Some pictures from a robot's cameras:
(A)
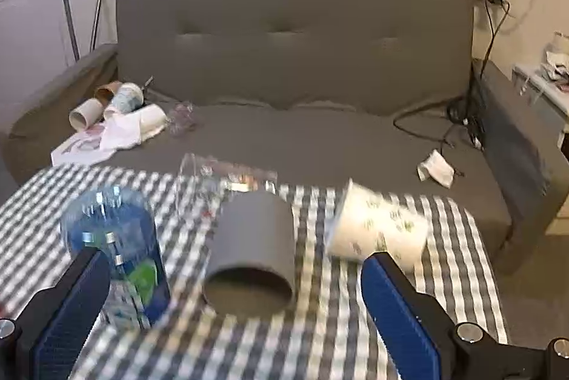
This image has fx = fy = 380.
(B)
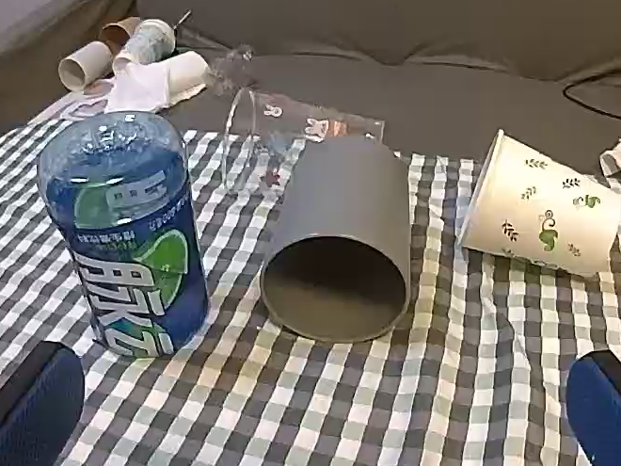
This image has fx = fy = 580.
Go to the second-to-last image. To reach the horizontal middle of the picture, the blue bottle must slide right.
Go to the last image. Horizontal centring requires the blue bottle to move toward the right.
